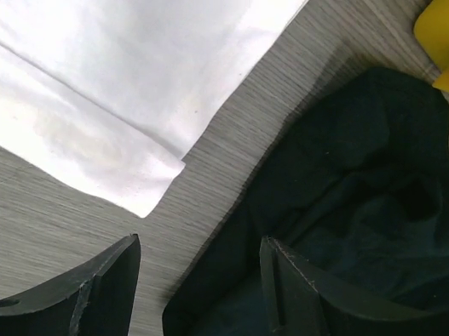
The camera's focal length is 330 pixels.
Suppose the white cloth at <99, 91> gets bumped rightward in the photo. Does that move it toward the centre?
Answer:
yes
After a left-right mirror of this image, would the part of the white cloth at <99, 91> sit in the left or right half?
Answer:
right
